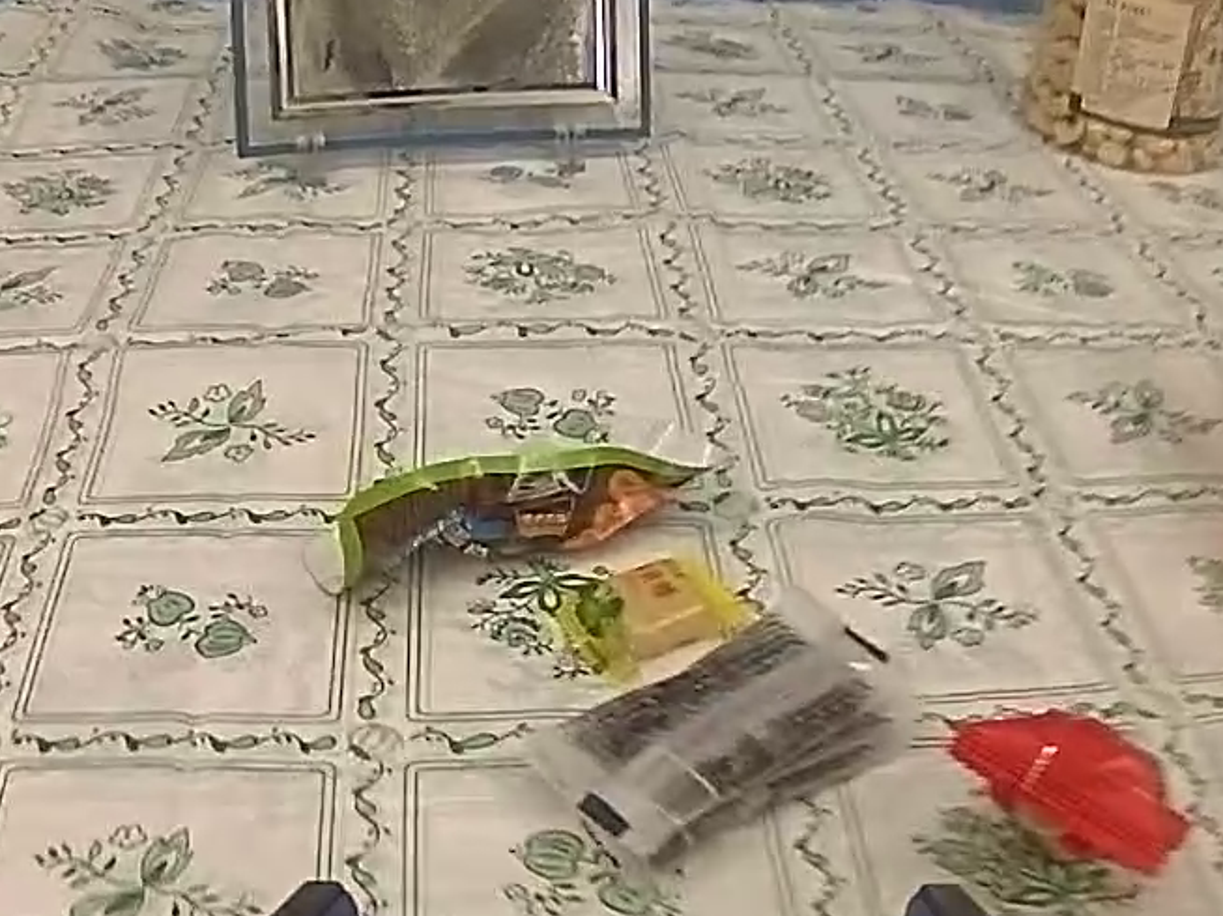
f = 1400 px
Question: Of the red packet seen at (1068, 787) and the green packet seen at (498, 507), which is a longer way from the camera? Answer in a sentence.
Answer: Ranking the red packet seen at (1068, 787) and the green packet seen at (498, 507) by depth, the farther comes out as the green packet.

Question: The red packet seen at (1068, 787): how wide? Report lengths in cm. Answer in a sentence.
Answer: The width of the red packet seen at (1068, 787) is 2.7 centimetres.

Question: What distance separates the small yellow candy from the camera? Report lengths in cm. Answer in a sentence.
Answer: From where the picture was taken, the small yellow candy is about 35.6 centimetres away.

